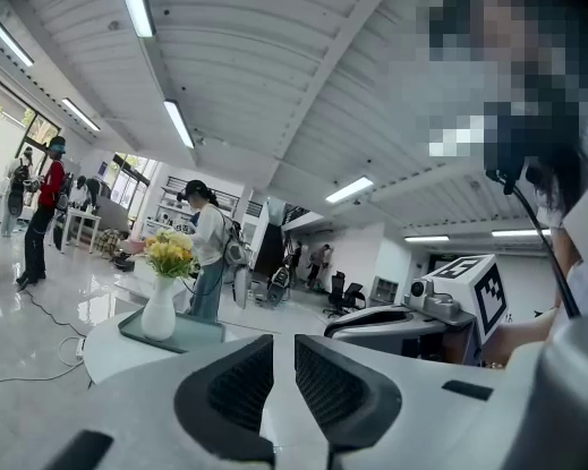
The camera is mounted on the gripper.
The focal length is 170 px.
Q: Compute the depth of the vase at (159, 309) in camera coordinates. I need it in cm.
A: 37
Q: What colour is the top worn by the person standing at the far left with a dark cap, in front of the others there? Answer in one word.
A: Red
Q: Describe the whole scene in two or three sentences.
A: The view looks out past a gripper's dark jaws into a bright indoor space with a ribbed ceiling and strip lights. A vase of flowers stands on a tray on a round table, and several people are standing around the room, some wearing backpacks. At the right is a box-shaped object with black-and-white square markers, and part of the upper right is pixelated.
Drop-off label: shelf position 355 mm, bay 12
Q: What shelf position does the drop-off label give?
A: 355 mm
